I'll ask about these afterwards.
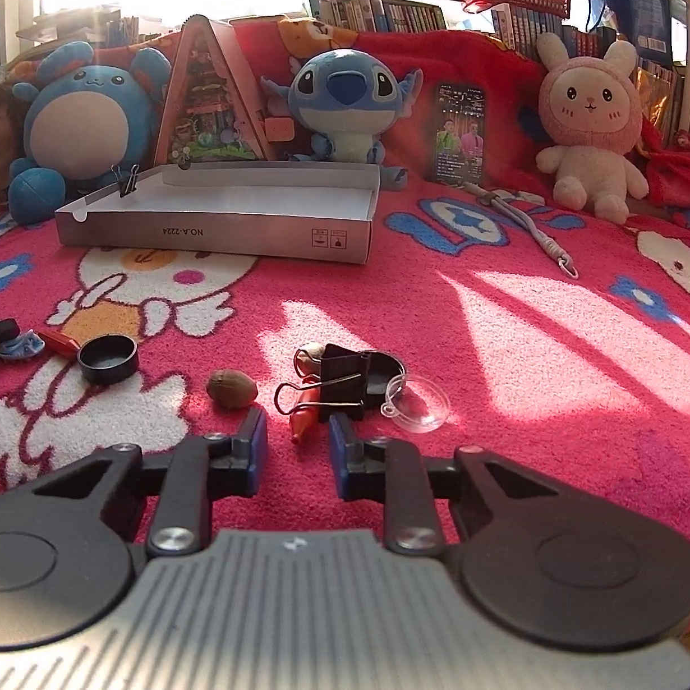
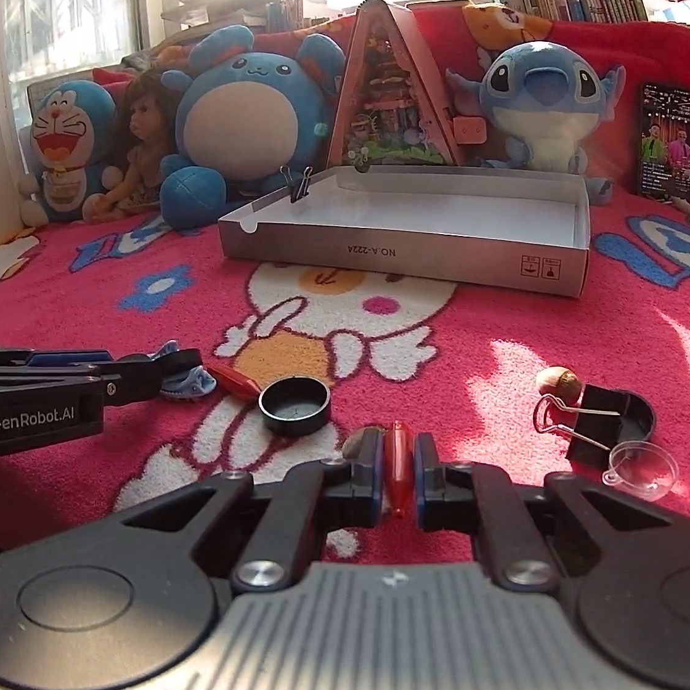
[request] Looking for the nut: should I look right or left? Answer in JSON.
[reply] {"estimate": "right"}
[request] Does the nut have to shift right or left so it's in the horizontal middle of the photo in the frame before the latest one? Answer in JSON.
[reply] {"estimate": "right"}
